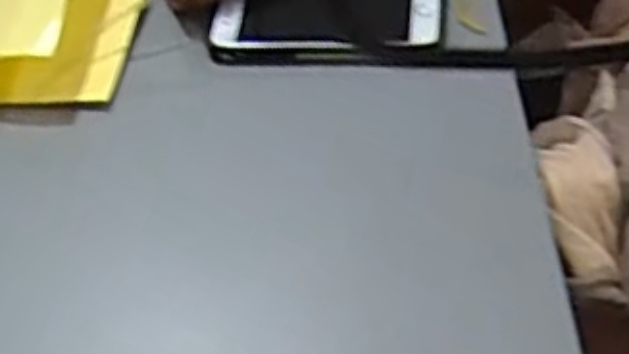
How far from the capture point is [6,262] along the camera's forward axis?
0.575m

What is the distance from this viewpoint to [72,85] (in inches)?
25.08

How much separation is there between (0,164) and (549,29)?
0.589 metres

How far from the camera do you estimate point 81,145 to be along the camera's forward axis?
2.015 ft

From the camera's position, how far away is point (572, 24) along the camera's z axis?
3.316 ft

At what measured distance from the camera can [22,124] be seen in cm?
62.4

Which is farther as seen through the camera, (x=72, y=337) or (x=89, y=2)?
(x=89, y=2)

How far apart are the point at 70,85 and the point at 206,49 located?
3.31 inches

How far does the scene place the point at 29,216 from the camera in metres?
0.591

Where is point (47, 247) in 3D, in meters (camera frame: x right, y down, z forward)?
(-0.144, 0.038, 0.582)

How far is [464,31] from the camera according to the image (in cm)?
65.4

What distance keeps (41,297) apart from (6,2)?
0.206 meters

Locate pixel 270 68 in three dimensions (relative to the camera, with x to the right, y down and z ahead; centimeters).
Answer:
(-2.6, -6.4, 63.4)

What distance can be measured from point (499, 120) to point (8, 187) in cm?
27.5

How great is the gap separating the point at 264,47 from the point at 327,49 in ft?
0.129

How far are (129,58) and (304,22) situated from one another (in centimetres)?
10.9

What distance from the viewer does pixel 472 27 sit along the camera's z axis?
0.653m

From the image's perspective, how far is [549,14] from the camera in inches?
40.34

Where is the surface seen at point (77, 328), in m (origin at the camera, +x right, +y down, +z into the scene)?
(-0.123, 0.078, 0.566)
